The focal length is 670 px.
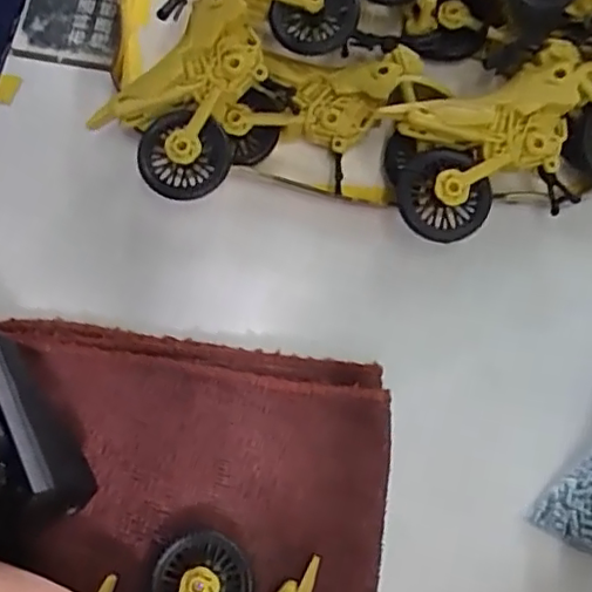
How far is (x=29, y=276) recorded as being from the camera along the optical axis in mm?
284

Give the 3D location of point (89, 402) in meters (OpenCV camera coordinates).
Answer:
(-0.083, 0.043, 0.267)

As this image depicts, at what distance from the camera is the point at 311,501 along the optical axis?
261mm

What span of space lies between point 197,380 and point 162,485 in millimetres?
43

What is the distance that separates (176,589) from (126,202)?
16.1 centimetres

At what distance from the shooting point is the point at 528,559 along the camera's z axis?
26.6 centimetres

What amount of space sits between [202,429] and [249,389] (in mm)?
24

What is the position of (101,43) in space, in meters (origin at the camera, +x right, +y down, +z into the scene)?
(-0.092, -0.119, 0.316)

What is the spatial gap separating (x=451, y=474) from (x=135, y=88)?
203 millimetres

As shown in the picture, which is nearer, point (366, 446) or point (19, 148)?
point (366, 446)

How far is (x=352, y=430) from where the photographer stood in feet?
0.873

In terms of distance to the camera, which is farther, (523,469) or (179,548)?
(523,469)

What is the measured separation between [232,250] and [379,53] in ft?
0.357

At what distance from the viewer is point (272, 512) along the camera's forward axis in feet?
0.852

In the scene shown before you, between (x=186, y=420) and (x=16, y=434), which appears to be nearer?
(x=16, y=434)

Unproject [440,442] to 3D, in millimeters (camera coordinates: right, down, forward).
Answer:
(59, 60, 278)

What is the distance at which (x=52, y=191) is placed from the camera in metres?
0.296

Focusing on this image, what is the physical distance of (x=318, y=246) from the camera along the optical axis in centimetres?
29.4

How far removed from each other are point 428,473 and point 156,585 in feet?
0.374

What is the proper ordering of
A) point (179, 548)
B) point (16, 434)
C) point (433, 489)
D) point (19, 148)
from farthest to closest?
point (19, 148) > point (433, 489) > point (179, 548) > point (16, 434)

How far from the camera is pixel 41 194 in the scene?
0.965ft

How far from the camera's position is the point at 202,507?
0.259 m

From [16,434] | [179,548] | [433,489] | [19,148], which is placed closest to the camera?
[16,434]
